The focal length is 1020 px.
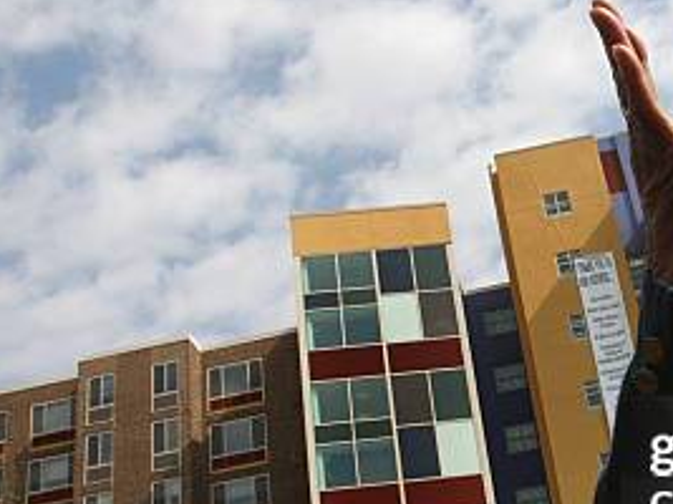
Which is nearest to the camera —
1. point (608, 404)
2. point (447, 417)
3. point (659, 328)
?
point (659, 328)

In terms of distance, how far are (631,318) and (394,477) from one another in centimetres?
1013

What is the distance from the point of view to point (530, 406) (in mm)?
36919

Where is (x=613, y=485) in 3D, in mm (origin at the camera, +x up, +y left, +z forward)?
(-285, -338, 1210)

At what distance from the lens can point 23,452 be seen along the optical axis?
3945cm

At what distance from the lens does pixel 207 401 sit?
124 ft

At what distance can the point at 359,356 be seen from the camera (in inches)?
1261

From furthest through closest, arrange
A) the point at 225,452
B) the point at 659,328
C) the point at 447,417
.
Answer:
1. the point at 225,452
2. the point at 447,417
3. the point at 659,328

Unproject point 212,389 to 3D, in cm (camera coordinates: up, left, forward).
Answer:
(-501, 440, 3800)

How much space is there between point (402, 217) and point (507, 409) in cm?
826

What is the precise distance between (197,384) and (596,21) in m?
37.4

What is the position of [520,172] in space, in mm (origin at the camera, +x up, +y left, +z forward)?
(2809, -6508, 35861)

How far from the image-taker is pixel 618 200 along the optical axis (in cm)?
3456

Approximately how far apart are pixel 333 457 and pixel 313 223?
330 inches

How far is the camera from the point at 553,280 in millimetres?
33834

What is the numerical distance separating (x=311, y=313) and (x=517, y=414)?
9.25 meters

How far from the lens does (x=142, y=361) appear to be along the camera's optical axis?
3876 cm

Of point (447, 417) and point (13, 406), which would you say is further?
point (13, 406)

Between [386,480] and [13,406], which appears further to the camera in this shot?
[13,406]

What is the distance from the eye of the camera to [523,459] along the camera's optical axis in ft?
117

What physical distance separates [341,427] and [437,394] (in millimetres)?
3064

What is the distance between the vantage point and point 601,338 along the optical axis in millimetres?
29329

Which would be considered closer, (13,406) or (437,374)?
(437,374)
